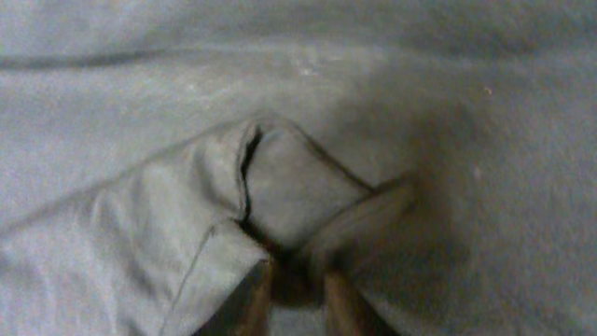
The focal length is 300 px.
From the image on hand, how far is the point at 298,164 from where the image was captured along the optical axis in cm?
11.4

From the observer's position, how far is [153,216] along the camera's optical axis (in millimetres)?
135

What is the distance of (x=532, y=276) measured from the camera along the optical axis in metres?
0.096

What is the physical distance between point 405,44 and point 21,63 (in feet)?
0.607

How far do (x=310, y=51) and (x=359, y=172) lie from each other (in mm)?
48

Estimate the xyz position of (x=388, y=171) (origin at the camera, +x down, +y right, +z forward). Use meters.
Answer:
(0.002, 0.032, 0.106)

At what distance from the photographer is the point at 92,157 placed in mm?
144

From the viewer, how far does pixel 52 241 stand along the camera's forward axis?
0.500 ft

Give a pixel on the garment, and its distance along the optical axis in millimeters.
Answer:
[279, 187], 116 millimeters

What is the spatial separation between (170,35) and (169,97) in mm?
27

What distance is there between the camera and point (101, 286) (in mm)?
145

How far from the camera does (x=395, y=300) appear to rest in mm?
108

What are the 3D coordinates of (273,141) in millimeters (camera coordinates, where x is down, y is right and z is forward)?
(-10, -8, 117)

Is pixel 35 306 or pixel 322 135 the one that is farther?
pixel 35 306

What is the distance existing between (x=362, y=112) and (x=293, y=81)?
0.095 ft

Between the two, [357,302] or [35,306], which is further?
[35,306]

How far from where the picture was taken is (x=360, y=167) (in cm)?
10.8

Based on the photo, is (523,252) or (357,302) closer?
(357,302)
